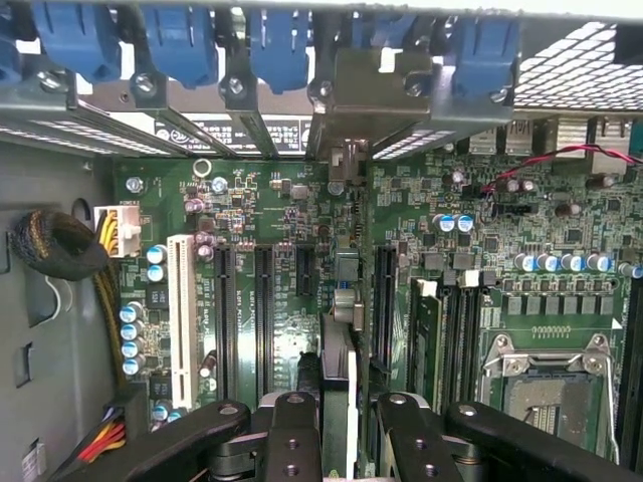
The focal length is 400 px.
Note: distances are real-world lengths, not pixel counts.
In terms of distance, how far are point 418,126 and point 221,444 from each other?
0.091 meters

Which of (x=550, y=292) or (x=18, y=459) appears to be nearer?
(x=18, y=459)

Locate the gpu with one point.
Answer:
[339,336]

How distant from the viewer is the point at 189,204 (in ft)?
0.621

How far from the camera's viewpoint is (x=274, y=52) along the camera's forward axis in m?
0.078

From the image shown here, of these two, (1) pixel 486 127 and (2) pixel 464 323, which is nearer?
(1) pixel 486 127

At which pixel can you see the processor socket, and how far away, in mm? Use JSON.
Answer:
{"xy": [548, 386], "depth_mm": 218}

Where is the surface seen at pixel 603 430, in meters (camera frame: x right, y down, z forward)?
(0.161, 0.106, 0.224)

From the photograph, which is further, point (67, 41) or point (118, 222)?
point (118, 222)

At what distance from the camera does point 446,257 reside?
0.208 metres

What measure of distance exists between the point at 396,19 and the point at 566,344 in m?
0.211

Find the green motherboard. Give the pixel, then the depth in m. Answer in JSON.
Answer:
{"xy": [272, 211], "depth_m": 0.201}

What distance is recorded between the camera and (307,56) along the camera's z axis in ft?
0.269

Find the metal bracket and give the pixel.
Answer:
[347, 162]

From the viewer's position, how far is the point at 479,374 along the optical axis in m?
0.217

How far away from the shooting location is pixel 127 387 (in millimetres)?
201

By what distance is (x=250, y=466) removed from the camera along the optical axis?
92mm

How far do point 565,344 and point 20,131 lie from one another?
0.261 m

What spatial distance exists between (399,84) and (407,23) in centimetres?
1.4

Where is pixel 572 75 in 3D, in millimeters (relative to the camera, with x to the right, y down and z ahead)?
(78, -53, 122)

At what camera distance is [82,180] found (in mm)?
180
